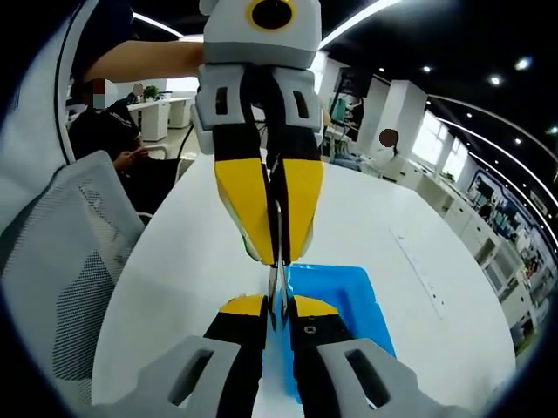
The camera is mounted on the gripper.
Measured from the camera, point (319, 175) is 8.7 centimeters away.
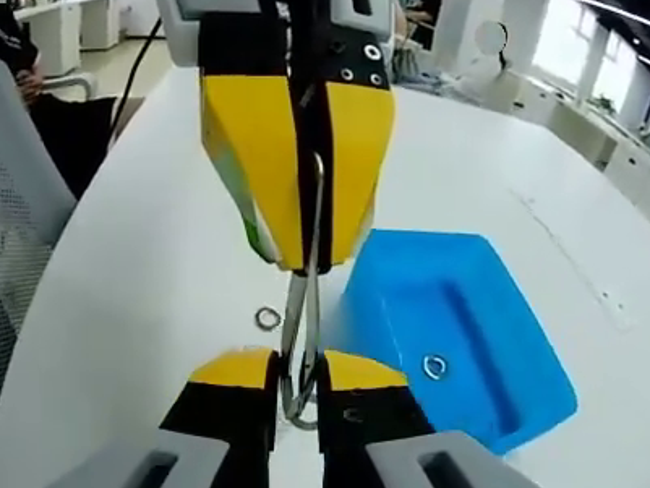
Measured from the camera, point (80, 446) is 12.8 centimeters away.
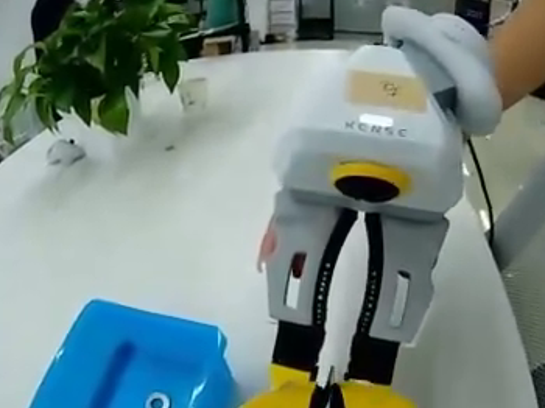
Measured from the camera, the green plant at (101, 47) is 39.9 centimeters away.
